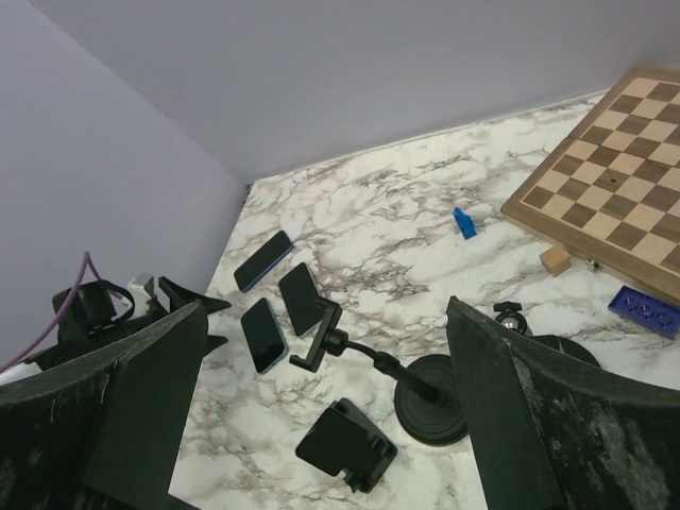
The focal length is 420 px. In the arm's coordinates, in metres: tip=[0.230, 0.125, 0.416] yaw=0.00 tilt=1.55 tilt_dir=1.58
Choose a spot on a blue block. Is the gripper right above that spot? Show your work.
Blue block: at (644, 311)
Where the gripper would land: (553, 487)
Error right in the picture: about 0.143 m
Error up in the picture: about 0.152 m
Picture right, in the arm's axes = (cos(yaw), sin(yaw)) = (cos(0.00), sin(0.00)) = (1.000, 0.000)
Picture up, in the arm's axes = (-sin(yaw), cos(yaw)) = (0.000, 1.000)
Move = error right * picture right + error up * picture up = 0.143 * (1.000, 0.000) + 0.152 * (0.000, 1.000) = (0.143, 0.152) m
Target = tip + move = (0.230, 0.125) + (0.143, 0.152) = (0.373, 0.277) m
Distance to move = sqrt(0.143^2 + 0.152^2) = 0.209 m
Lined up (within 0.02 m)? 0.209 >= 0.02, so no
